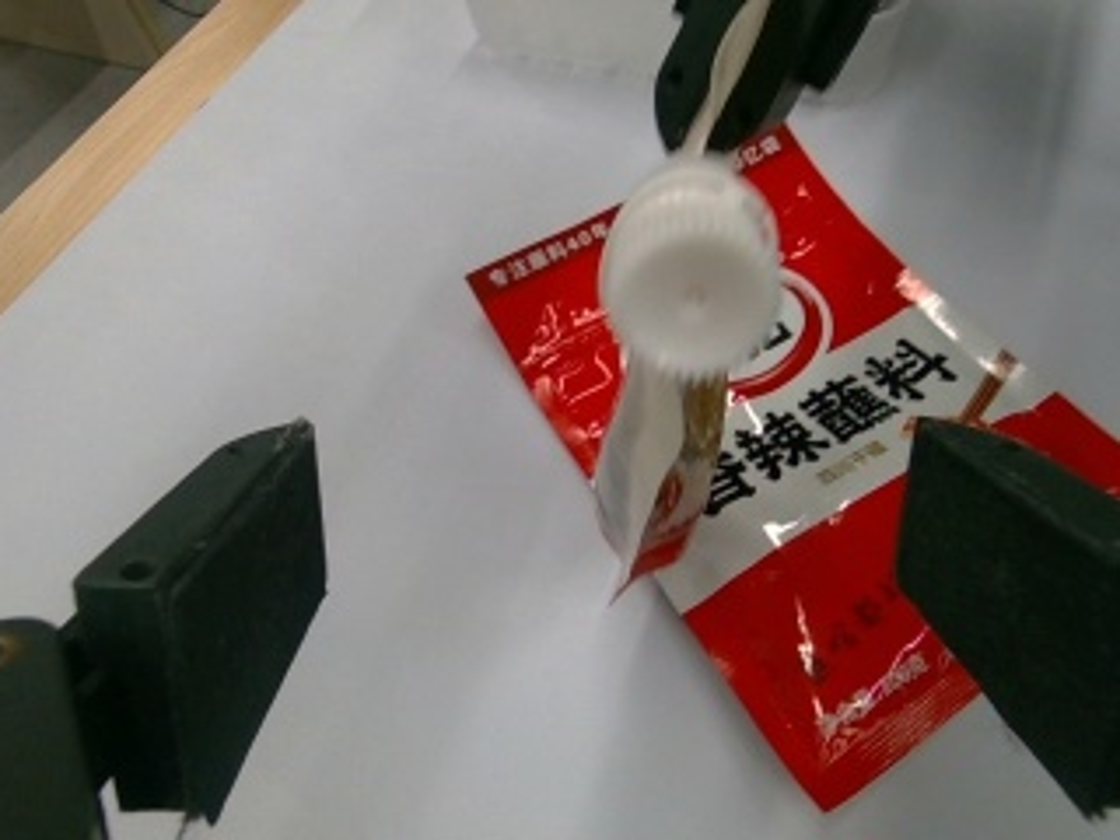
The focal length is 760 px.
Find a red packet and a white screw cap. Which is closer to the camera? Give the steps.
Red packet: at (845, 673), depth: about 21.8 cm
White screw cap: at (687, 271), depth: about 8.8 cm
Depths: 8.8 < 21.8
Answer: white screw cap
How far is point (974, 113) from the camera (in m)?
0.347
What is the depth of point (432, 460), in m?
0.289
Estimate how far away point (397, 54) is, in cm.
42.6
